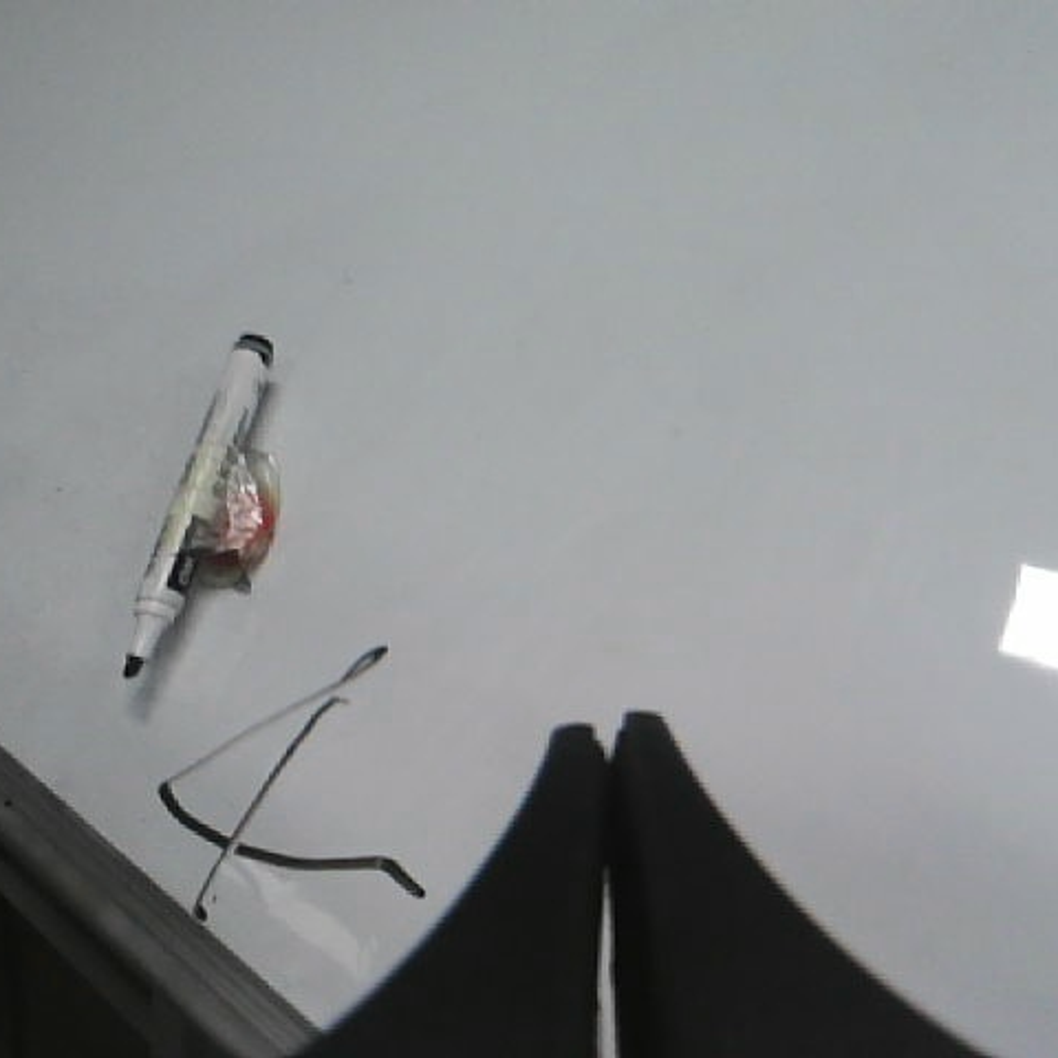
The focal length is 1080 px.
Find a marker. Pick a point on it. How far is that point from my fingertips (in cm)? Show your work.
Where the fingertips would meet: pixel (619, 798), depth ≈ 11.7 cm
Marker: pixel (230, 419), depth ≈ 40.3 cm
Ahead = object depth - fingertip depth = 40.3 - 11.7 = 28.6 cm
Right of the fingertips ≈ -14.3 cm
Down from the fingertips ≈ -6.4 cm
Distance = √(ahead² + right² + down²) = √(28.6² + (-14.3)² + (-6.4)²) = 32.6 cm
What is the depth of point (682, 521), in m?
0.338
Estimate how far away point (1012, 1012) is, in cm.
24.7
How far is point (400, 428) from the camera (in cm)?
39.5
